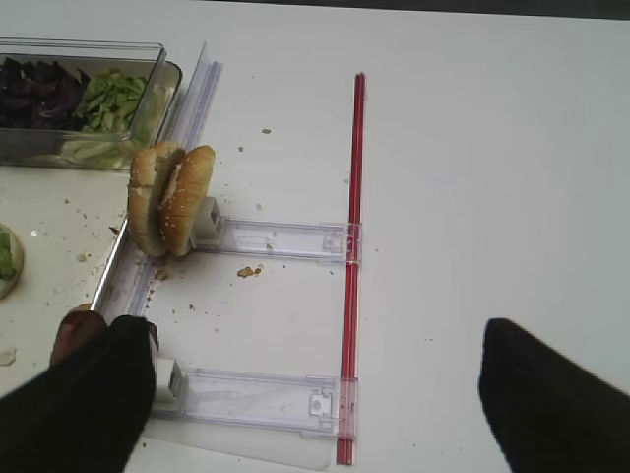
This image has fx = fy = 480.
Is the distance from the camera to the surface at (514, 110) smaller than the distance from the camera to the meat patties at (74, 330)? Return JSON.
Answer:
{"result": false}
How far apart are the surface at (107, 236) and the meat patties at (74, 330) in real space, point to point? Answer in cm. Return JSON.
Answer:
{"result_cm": 13.1}
Need depth of the surface at (107, 236) from the camera. Answer in cm. Return JSON.
Answer:
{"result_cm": 41.2}
Estimate the distance from the camera to the surface at (419, 210). Answer in cm. Return JSON.
Answer:
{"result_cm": 42.9}
